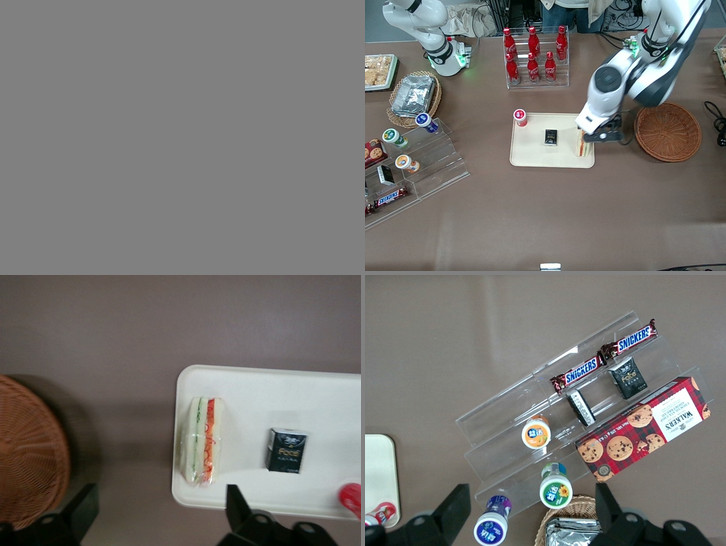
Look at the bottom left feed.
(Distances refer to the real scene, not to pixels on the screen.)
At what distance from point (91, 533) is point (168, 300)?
1.581 ft

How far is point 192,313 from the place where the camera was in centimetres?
35.7

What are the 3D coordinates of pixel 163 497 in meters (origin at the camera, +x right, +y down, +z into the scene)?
(-0.037, 0.166, 0.432)

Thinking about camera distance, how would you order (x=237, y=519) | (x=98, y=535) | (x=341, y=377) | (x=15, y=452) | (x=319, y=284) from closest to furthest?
(x=237, y=519)
(x=319, y=284)
(x=341, y=377)
(x=15, y=452)
(x=98, y=535)

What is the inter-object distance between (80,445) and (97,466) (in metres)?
0.053

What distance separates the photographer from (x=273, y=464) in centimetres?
37.7

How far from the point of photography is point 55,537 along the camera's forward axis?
0.084m

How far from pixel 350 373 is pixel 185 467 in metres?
0.317

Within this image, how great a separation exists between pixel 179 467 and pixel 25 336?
360mm

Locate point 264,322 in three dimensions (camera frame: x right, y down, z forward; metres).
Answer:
(0.133, -0.148, 0.353)

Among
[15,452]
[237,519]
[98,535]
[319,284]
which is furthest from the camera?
[98,535]

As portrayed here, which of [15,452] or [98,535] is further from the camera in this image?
[98,535]

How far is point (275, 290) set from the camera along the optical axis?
1.124 ft

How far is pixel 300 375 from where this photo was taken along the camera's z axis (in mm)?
366

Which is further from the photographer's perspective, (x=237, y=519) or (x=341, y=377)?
(x=341, y=377)

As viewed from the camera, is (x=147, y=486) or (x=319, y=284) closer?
(x=319, y=284)

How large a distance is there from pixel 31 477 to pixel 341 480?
588 millimetres

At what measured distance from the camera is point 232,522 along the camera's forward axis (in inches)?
3.92

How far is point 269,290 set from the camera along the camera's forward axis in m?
0.343

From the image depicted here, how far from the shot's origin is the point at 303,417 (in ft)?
1.250

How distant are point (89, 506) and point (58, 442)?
270 millimetres

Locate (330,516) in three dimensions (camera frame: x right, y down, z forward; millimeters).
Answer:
(286, 199, 418)

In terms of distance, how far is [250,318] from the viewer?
35.3cm
